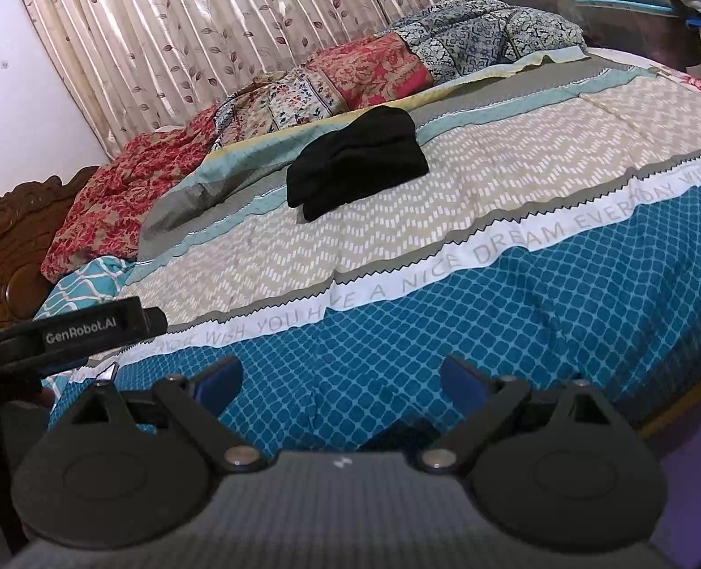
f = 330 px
Q: What is the depth separation between the surface at column 86, row 325 and the surface at column 419, row 19, the farther of the two? I need it in inches. Number only.
A: 25.7
Q: Which of the two, the surface at column 444, row 423 or the surface at column 606, row 229, is further from the camera?
A: surface at column 606, row 229
Q: Is the camera more than 12 in away from the surface at column 309, row 96? (Y/N)
A: Y
Q: Is the surface at column 275, row 111 nearer the camera than the surface at column 277, row 57 is? (Y/N)
A: Y
Q: Please estimate how far the surface at column 277, row 57 lies from the surface at column 419, row 19. I need it in inches. Number only.
A: 26.0
Q: Determine the distance from the surface at column 606, row 229 to the surface at column 309, row 96. I need it in inches. Number only.
A: 28.3
